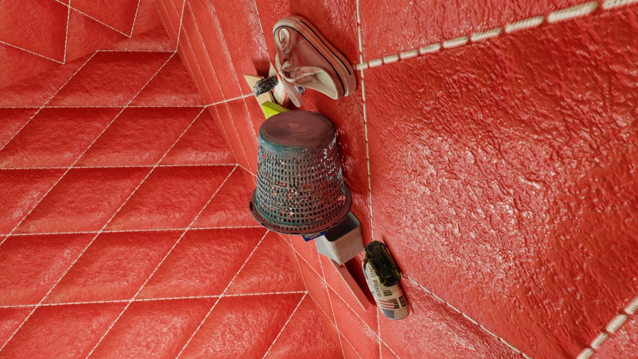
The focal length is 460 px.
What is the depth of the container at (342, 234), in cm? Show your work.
Opposite edges: (318, 252), (358, 219)
True size ~ 12.8 cm
Apparent size = sqrt((358 - 318)**2 + (252 - 219)**2) = 52 px
Distance = focal length * true size / apparent size = 460 * 12.8 / 52 = 113.2 cm
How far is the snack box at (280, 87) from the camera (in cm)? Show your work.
Opposite edges: (270, 61), (288, 105)
True size ~ 11.5 cm
Apparent size = sqrt((288 - 270)**2 + (105 - 61)**2) = 48 px
Distance = focal length * true size / apparent size = 460 * 11.5 / 48 = 110.2 cm
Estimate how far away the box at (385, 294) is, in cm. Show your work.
Opposite edges: (369, 262), (397, 320)
True size ~ 14.7 cm
Apparent size = sqrt((397 - 369)**2 + (320 - 262)**2) = 64 px
Distance = focal length * true size / apparent size = 460 * 14.7 / 64 = 105.7 cm
